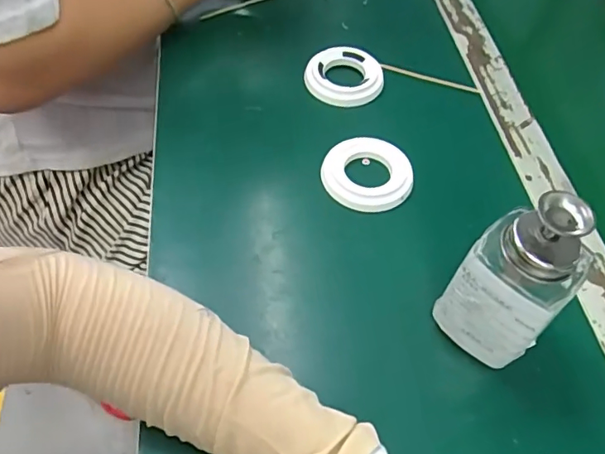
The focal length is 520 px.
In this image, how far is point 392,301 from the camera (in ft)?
1.151

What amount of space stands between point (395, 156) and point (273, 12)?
0.811 ft

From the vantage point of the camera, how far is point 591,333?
0.353 metres

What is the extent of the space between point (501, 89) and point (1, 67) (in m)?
0.435

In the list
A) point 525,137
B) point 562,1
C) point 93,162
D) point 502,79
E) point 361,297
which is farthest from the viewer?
point 562,1

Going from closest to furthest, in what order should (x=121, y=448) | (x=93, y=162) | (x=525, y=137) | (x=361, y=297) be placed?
1. (x=361, y=297)
2. (x=525, y=137)
3. (x=93, y=162)
4. (x=121, y=448)

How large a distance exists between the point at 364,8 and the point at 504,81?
0.591 feet

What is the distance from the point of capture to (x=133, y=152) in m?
0.615

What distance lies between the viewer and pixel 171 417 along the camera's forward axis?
27.3 cm

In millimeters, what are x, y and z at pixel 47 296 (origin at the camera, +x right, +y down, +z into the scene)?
(-127, 35, 259)

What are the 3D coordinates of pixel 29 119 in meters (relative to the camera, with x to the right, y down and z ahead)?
(-0.281, -0.110, 0.534)

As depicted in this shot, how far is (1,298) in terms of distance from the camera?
0.242 m

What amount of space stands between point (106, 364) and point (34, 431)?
92.7cm

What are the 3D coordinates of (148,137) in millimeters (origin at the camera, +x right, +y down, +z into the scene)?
(-183, -106, 618)

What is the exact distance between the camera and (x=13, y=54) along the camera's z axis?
39.3 centimetres

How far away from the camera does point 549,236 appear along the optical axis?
27.0 centimetres

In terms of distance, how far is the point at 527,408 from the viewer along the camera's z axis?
320mm

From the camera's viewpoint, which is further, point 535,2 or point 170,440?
point 535,2

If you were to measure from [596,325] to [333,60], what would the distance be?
0.321 metres

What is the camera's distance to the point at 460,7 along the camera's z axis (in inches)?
23.15

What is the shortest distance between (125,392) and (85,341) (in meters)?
0.034

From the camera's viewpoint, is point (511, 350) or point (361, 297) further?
point (361, 297)

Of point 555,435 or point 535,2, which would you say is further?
point 535,2
